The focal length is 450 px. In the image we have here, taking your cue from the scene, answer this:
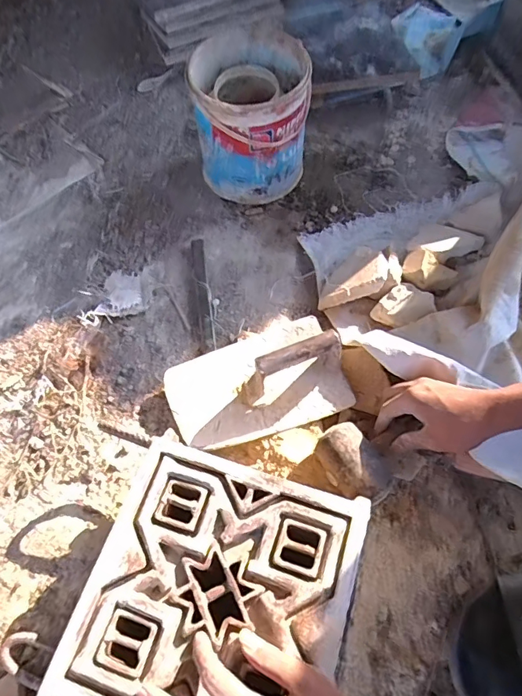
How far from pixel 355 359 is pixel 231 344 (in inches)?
6.94

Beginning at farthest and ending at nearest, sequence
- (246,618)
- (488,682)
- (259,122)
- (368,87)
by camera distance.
(368,87) > (259,122) > (488,682) > (246,618)

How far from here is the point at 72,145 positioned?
33.98 inches

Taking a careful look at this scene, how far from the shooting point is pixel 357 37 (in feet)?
2.79

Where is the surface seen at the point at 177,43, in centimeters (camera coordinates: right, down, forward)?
(-15.7, -57.4, 85.7)

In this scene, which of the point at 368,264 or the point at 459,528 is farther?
the point at 368,264

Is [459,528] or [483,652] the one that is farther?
[459,528]

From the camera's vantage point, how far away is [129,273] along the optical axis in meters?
0.72

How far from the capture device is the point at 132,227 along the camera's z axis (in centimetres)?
77.2

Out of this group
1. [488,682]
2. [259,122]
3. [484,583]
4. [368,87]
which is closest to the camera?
[488,682]

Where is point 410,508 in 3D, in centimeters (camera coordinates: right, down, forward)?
(18.3, 19.6, 55.5)

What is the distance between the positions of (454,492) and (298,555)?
25.5 centimetres

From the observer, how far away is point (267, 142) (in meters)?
0.66

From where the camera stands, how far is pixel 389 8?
36.57 inches

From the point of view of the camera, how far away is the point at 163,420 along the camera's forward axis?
2.016 feet

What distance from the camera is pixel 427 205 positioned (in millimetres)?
767

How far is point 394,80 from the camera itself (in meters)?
0.85

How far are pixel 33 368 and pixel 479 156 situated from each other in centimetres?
81.6

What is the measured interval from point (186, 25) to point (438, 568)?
1020 millimetres

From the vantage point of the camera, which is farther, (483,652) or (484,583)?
(484,583)

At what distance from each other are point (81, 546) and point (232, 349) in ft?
1.01

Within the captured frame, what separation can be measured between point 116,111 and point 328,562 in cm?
88.5

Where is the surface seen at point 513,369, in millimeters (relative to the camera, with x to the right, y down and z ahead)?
(303, 25, 546)
